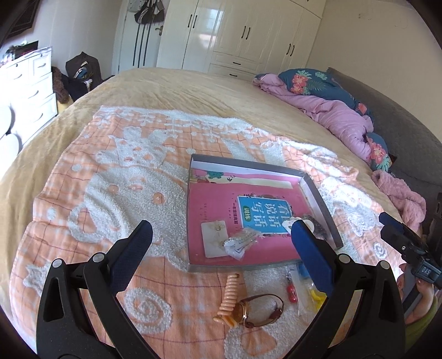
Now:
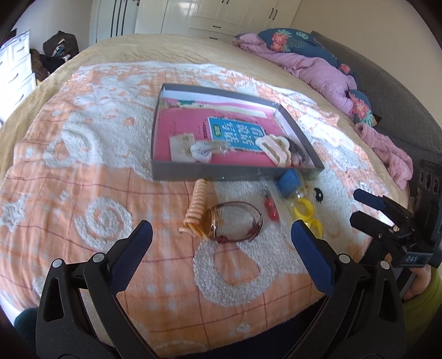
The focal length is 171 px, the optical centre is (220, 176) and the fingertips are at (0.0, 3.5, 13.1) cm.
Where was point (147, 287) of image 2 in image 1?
out of view
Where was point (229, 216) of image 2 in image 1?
[255, 304]
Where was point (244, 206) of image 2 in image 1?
[268, 296]
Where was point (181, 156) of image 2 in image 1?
[214, 249]
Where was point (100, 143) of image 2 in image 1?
[130, 225]
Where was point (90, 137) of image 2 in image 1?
[118, 215]
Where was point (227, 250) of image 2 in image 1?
[252, 331]
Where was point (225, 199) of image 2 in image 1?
[253, 289]
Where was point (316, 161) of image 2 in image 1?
[336, 238]
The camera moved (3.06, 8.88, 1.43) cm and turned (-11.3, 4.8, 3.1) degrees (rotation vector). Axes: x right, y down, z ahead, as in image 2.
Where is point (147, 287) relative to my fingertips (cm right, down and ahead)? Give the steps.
Same point in image 1: out of view, so can't triangulate
Estimated depth ≈ 13.2 cm
Right of the camera ≈ -7.3 cm
Down from the camera ≈ 11.1 cm
From the fingertips = (right, down, depth) - fingertips = (-7.3, 11.1, 13.2) - (0.0, 3.5, 13.1) = (-7.3, 7.6, 0.1) cm
Between the fingers? no
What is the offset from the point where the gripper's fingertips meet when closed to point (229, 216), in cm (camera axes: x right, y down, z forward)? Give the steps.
Same point in image 1: (255, 304)
Lens distortion: too large to triangulate
Estimated depth ≈ 21.0 cm
Right of the camera ≈ 1.0 cm
Down from the camera ≈ 5.1 cm
From the fingertips = (right, down, depth) - fingertips = (1.0, 5.1, 21.0) - (0.0, 3.5, 13.1) = (1.0, 1.6, 7.9) cm
Between the fingers? no
